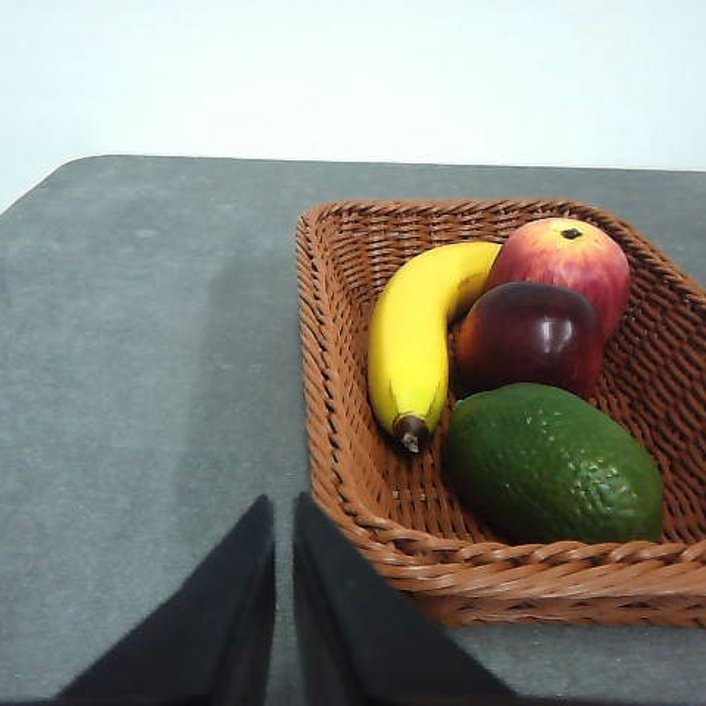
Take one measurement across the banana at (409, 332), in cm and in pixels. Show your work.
Real span ≈ 4.0 cm
Opposite edges: (371, 319), (448, 346)
Span in pixels = √((448 − 371)² + (346 − 319)²) = 82 px
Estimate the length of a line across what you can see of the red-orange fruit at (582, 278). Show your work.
Real span ≈ 6.5 cm
Opposite edges: (508, 239), (626, 302)
Span in pixels = √((626 − 508)² + (302 − 239)²) = 134 px
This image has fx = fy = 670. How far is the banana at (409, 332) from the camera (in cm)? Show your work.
Depth = focal length × real span ÷ span in pixels = 670 × 4.0 ÷ 82 = 32.7 cm
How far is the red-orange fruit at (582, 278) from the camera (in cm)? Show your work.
Depth = focal length × real span ÷ span in pixels = 670 × 6.5 ÷ 134 = 32.5 cm
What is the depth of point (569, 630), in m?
0.24
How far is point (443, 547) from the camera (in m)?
0.19
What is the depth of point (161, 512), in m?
0.28
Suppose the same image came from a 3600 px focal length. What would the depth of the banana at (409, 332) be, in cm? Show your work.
Depth = focal length × real span ÷ span in pixels = 3600 × 4.0 ÷ 82 = 175.6 cm
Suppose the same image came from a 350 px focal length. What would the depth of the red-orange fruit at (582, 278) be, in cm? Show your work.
Depth = focal length × real span ÷ span in pixels = 350 × 6.5 ÷ 134 = 17.0 cm
